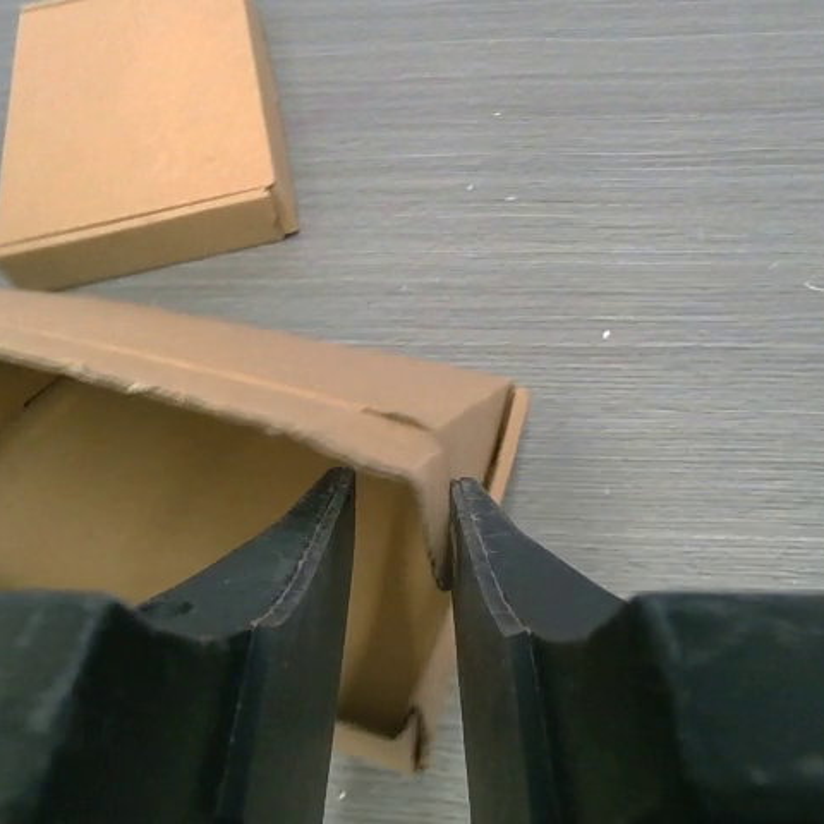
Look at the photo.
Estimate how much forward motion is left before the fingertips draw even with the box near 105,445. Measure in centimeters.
8.2 centimeters
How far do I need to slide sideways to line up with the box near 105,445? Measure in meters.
left by 0.123 meters
